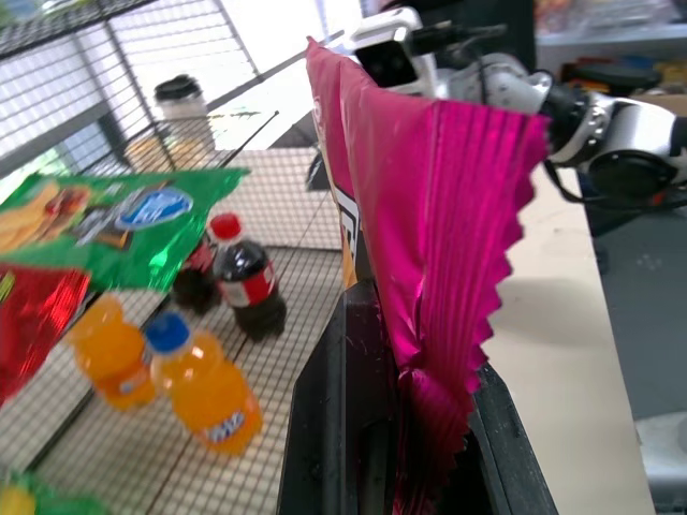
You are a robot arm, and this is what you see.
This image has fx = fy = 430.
I want to know how far the cola bottle at (249, 283) is from the camera.
A: 0.702 m
B: 0.153 m
C: 0.255 m
D: 0.423 m
D
I want to know how far pixel (193, 280) is from the camera.
A: 1.327 m
B: 0.798 m
C: 0.480 m
C
I want to know how far pixel (633, 25) is from the camera.
A: 3.764 m
B: 2.138 m
C: 1.215 m
D: 0.690 m
C
I want to know how far pixel (180, 220) is from the camera.
A: 0.614 m
B: 0.132 m
C: 0.284 m
C
I want to know how far pixel (389, 349) is from the camera.
A: 0.120 m
B: 0.067 m
B
I want to know how far pixel (668, 438) is from the camera.
A: 0.465 m
B: 0.851 m
C: 2.844 m
D: 1.555 m
A
